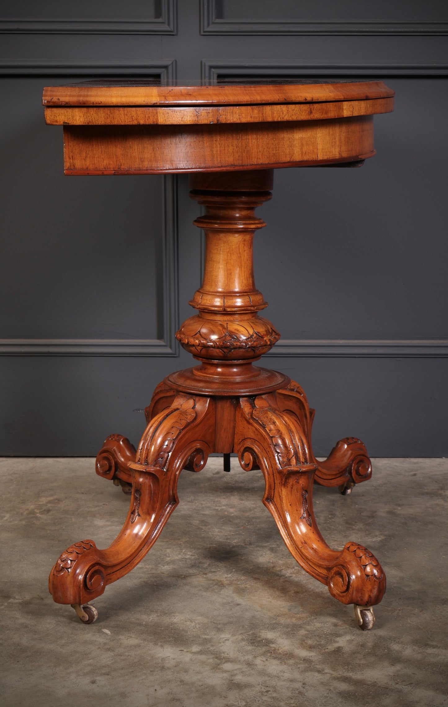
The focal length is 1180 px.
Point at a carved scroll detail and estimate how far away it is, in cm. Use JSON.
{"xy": [272, 429], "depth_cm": 171.7}
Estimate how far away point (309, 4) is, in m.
2.128
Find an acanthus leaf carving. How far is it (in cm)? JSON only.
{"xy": [170, 434], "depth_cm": 171.7}
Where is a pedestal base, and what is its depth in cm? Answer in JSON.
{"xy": [256, 448], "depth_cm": 173.5}
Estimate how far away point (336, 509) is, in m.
1.998
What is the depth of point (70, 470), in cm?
218.5
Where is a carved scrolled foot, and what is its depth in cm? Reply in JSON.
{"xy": [294, 502], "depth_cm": 169.2}
